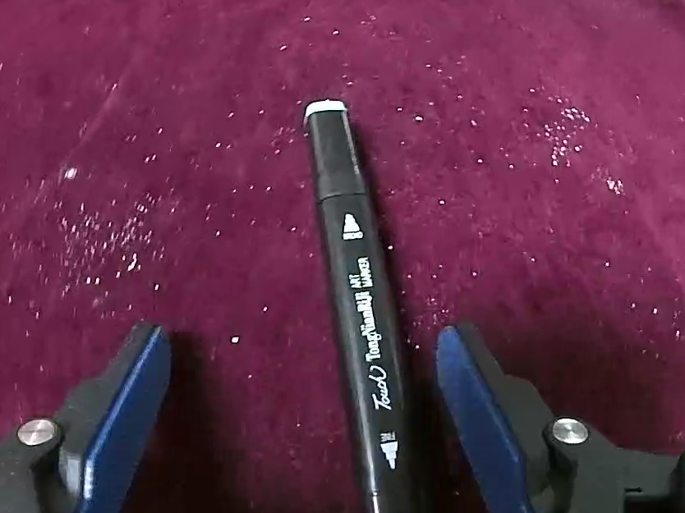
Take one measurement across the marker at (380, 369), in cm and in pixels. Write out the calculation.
Real size ≈ 1.4 cm
Edge pixels: (343, 375), (403, 366)
Size in pixels = sqrt((403 - 343)^2 + (375 - 366)^2) = 61 px
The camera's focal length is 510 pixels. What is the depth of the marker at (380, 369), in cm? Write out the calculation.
Distance = focal length * real size / size in pixels = 510 * 1.4 / 61 = 11.7 cm
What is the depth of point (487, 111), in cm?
17.0
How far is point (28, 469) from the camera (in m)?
0.063
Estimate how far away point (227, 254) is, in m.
0.140
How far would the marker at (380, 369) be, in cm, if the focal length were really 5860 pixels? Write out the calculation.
Distance = focal length * real size / size in pixels = 5860 * 1.4 / 61 = 134.5 cm
